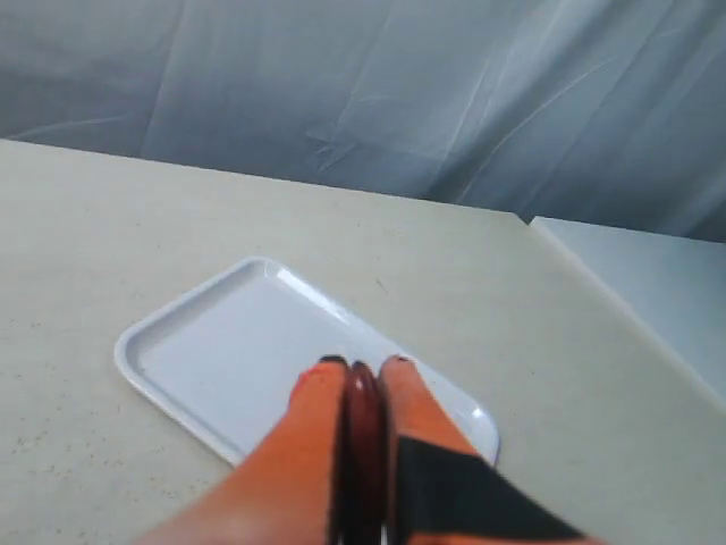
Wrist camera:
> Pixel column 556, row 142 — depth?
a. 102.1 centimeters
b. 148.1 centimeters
a
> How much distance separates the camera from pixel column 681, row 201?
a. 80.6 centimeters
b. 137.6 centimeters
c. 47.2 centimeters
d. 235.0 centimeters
b
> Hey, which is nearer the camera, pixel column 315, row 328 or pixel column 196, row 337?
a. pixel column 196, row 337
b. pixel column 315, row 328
a
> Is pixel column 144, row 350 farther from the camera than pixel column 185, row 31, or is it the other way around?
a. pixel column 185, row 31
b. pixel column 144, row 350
a
